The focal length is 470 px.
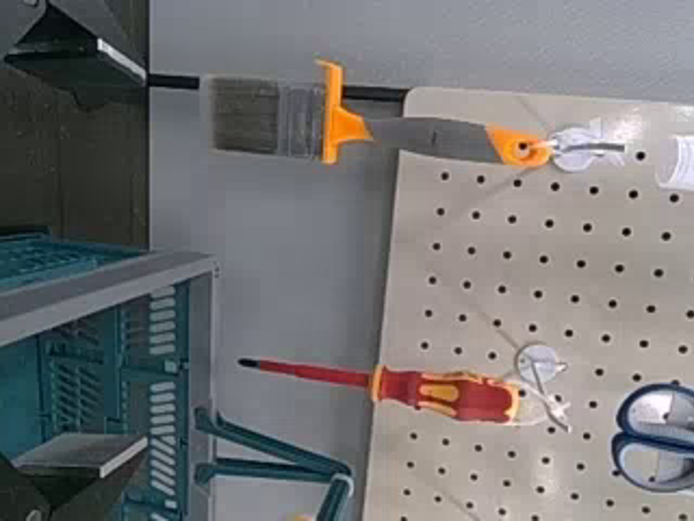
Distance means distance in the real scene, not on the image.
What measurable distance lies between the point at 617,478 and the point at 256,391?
1.132ft

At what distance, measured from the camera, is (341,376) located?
0.334m

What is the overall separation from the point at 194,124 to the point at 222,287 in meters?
0.161

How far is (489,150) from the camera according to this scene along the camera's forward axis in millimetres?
282

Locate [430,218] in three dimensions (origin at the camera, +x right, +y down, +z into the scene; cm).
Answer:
(7.0, -3.5, 38.7)

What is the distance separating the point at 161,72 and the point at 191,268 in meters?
0.258

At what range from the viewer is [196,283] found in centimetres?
33.6

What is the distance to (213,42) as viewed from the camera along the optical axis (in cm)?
44.3

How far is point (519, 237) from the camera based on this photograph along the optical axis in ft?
1.218

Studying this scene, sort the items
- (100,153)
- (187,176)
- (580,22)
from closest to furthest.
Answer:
(580,22), (100,153), (187,176)

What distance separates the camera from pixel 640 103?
0.335 meters

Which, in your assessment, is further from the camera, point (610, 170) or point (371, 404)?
point (371, 404)

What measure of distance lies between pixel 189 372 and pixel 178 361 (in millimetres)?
11

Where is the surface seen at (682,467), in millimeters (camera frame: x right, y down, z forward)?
(217, 135, 288)

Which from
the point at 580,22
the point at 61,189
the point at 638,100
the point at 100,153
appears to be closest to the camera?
the point at 638,100

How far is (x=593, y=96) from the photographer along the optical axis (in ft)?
1.126

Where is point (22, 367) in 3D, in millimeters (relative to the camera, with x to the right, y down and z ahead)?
(-265, 88, 398)

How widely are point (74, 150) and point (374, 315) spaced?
0.957 ft

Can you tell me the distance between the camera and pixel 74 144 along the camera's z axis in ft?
1.316

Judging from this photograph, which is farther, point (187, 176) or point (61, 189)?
point (187, 176)

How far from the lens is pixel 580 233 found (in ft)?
1.178

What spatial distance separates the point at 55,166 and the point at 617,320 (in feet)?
1.522
